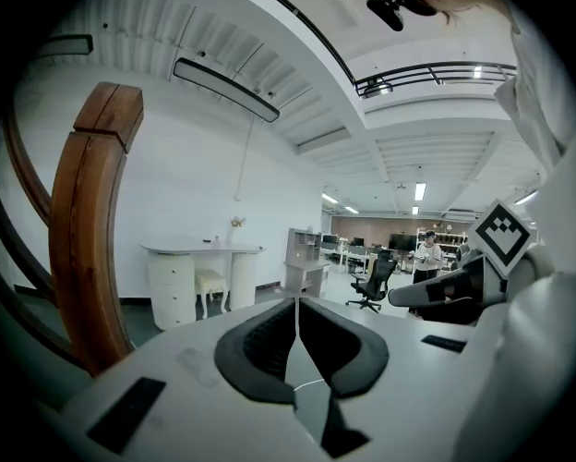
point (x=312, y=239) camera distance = 2.7 m
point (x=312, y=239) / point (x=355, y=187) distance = 2.4 m
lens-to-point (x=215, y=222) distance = 1.6 m
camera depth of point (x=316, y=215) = 3.0 m
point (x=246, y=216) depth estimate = 1.8 m
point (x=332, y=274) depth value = 4.0 m
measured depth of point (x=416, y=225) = 4.0 m
